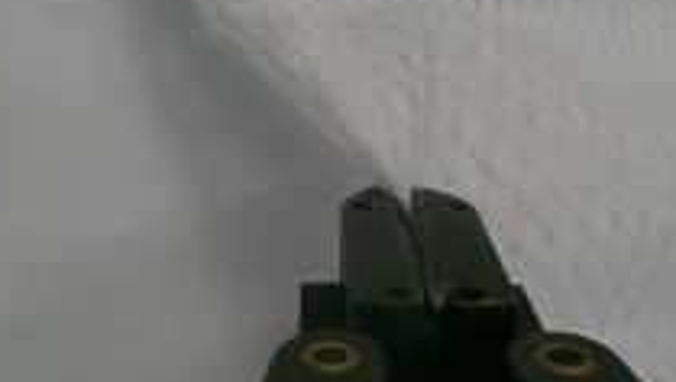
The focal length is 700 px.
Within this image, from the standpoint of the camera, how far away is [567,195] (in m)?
0.174

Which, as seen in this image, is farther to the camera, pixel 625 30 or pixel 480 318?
pixel 625 30

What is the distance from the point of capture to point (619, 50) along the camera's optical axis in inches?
8.16

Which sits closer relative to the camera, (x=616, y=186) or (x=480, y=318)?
(x=480, y=318)

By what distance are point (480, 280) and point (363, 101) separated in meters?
0.083

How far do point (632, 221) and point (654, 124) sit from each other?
0.037m

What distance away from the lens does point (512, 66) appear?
18.7 cm

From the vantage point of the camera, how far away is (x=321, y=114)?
0.504 ft

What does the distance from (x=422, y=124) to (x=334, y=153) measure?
0.080ft

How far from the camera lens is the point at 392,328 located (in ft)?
0.277

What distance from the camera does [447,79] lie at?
17.9 cm

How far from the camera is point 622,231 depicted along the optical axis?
0.173 m

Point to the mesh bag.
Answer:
(648, 92)

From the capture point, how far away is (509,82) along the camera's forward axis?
184 mm

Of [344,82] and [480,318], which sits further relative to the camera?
[344,82]

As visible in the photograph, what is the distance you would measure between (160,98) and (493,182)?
3.14 inches

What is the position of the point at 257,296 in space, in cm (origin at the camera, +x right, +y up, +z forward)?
(-1.5, -1.9, 12.8)

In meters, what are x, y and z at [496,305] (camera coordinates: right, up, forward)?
(0.019, -0.014, 0.083)
